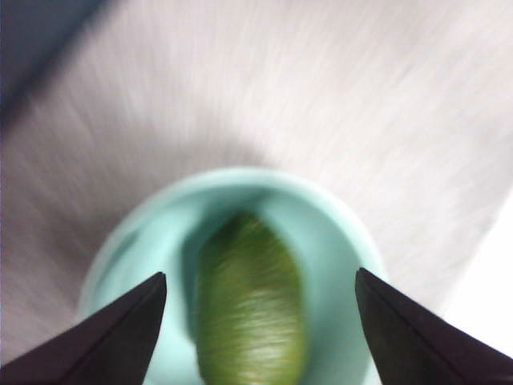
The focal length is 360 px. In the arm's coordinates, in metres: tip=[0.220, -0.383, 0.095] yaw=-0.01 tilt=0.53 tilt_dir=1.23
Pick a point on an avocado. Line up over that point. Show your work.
Avocado: at (250, 312)
Spot straight below the gripper: (252, 273)
Offset right in the image ≈ -0.001 m
Offset up in the image ≈ -0.015 m
Image right, in the arm's axes = (cos(yaw), sin(yaw)) = (cos(-0.01), sin(-0.01)) = (1.000, -0.010)
Image up, in the arm's axes = (-sin(yaw), cos(yaw)) = (0.010, 1.000)
Move = offset right × image right + offset up × image up = -0.001 × (1.000, -0.010) + (-0.015) × (0.010, 1.000) = (-0.001, -0.015) m
Target = tip + move = (0.220, -0.383) + (-0.001, -0.015) = (0.219, -0.398) m
Length of the move = √((-0.001)² + (-0.015)²) = 0.015 m
Already lined up (within 0.02 m)? 0.015 < 0.02, so yes
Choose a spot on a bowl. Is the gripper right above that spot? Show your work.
Bowl: at (240, 176)
Spot straight below the gripper: (252, 273)
Offset right in the image ≈ -0.005 m
Offset up in the image ≈ 0.040 m
Image right, in the arm's axes = (cos(yaw), sin(yaw)) = (cos(-0.01), sin(-0.01)) = (1.000, -0.010)
Image up, in the arm's axes = (-sin(yaw), cos(yaw)) = (0.010, 1.000)
Move = offset right × image right + offset up × image up = -0.005 × (1.000, -0.010) + 0.040 × (0.010, 1.000) = (-0.005, 0.040) m
Target = tip + move = (0.220, -0.383) + (-0.005, 0.040) = (0.215, -0.343) m
Length of the move = √((-0.005)² + 0.040²) = 0.040 m
Lined up (within 0.02 m)? 0.040 ≥ 0.02, so no
